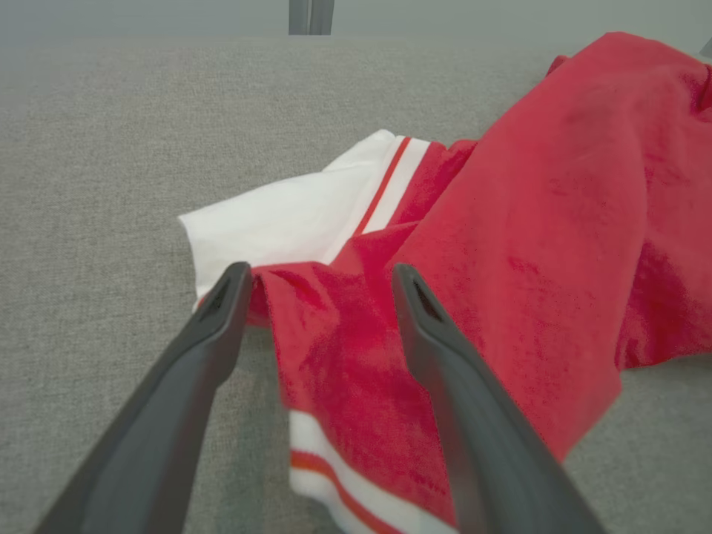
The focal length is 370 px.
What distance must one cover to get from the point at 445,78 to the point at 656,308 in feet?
0.740

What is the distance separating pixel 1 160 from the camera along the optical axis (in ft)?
0.579

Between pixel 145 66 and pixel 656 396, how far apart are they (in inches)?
14.66

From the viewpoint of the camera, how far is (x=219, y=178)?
19.3 cm

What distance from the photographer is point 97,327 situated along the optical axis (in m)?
0.139

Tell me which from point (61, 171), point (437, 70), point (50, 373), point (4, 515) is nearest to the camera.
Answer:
point (4, 515)

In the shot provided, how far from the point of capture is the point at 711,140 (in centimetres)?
23.2

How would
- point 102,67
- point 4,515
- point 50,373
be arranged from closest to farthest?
1. point 4,515
2. point 50,373
3. point 102,67

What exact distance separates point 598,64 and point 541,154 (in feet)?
0.472

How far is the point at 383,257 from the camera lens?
0.153 meters

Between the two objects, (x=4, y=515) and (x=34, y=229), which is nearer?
(x=4, y=515)

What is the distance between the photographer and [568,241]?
164 mm

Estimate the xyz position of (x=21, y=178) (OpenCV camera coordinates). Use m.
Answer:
(-0.183, -0.049, 0.172)

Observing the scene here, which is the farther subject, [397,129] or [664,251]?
[397,129]

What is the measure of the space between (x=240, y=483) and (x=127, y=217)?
5.26 inches

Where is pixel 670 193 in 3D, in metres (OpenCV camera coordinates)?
(0.162, -0.038, 0.201)

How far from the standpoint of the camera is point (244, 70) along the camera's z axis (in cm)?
26.6

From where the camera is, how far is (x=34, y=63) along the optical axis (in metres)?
0.239

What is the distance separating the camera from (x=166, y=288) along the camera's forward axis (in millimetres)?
153

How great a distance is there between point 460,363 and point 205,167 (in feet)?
0.580

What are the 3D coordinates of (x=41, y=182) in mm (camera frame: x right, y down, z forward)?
(-170, -46, 172)

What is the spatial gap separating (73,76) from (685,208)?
0.391 metres

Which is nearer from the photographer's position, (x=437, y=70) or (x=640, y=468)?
(x=640, y=468)
